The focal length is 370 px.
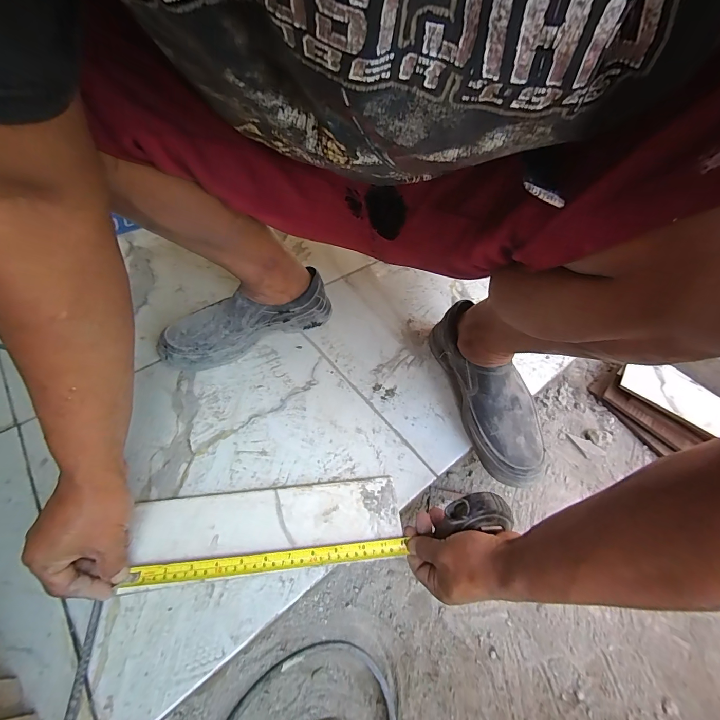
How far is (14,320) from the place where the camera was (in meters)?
0.262

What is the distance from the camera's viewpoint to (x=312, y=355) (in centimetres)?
59.7

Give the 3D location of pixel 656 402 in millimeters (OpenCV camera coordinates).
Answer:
(504, 73, 626)

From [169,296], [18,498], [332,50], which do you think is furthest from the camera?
[169,296]

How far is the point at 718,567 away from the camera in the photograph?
0.603ft

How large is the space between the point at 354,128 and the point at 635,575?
0.296 m

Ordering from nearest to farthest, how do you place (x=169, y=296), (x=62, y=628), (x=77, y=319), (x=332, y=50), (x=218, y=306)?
1. (x=332, y=50)
2. (x=77, y=319)
3. (x=62, y=628)
4. (x=218, y=306)
5. (x=169, y=296)

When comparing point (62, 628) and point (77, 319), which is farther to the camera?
point (62, 628)

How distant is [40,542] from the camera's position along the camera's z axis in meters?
0.322

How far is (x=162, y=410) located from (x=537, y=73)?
547mm

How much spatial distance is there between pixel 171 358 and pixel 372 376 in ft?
0.990

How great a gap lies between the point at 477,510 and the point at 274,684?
283 mm

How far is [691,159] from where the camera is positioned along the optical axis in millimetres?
151

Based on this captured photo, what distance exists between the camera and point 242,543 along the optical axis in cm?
40.8

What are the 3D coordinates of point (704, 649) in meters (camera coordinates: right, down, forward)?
(0.429, 0.361, 0.458)

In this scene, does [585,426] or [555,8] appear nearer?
[555,8]

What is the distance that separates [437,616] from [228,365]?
44.8cm

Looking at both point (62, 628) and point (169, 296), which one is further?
point (169, 296)

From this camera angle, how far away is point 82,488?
0.323 meters

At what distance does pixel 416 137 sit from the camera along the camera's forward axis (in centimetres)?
16.2

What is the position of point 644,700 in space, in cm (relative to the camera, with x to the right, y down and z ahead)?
(32.4, 38.8, 41.9)

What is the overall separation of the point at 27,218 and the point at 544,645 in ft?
2.144

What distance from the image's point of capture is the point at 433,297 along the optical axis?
710 mm
